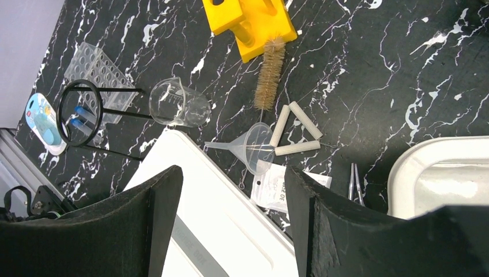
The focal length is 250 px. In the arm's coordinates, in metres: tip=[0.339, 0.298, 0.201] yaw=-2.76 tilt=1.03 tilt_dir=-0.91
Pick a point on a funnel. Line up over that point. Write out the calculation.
Funnel: pixel (255, 152)
Where the gripper would land: (297, 167)
Gap right in the picture: about -0.055 m
Gap up in the picture: about 0.020 m
Picture right, in the arm's axes = (cos(yaw), sin(yaw)) = (cos(-2.76), sin(-2.76)) = (-0.928, -0.372)
Picture up, in the arm's axes = (-sin(yaw), cos(yaw)) = (0.372, -0.928)
Move = gap right * picture right + gap up * picture up = -0.055 * (-0.928, -0.372) + 0.020 * (0.372, -0.928) = (0.058, 0.002) m
Target = tip + move = (0.339, 0.298) + (0.058, 0.002) = (0.397, 0.300) m
Length of the move = sqrt(0.058^2 + 0.002^2) = 0.058 m
Lined up already (within 0.02 m)? 0.058 >= 0.02, so no
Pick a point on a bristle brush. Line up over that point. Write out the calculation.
Bristle brush: pixel (269, 76)
Where the gripper would land: (297, 167)
Gap right in the picture: about -0.027 m
Gap up in the picture: about 0.114 m
Picture right, in the arm's axes = (cos(yaw), sin(yaw)) = (cos(-2.76), sin(-2.76)) = (-0.928, -0.372)
Picture up, in the arm's axes = (-sin(yaw), cos(yaw)) = (0.372, -0.928)
Move = gap right * picture right + gap up * picture up = -0.027 * (-0.928, -0.372) + 0.114 * (0.372, -0.928) = (0.067, -0.096) m
Target = tip + move = (0.339, 0.298) + (0.067, -0.096) = (0.406, 0.202) m
Length of the move = sqrt(0.067^2 + (-0.096)^2) = 0.117 m
Lined up already (within 0.02 m)? 0.117 >= 0.02, so no
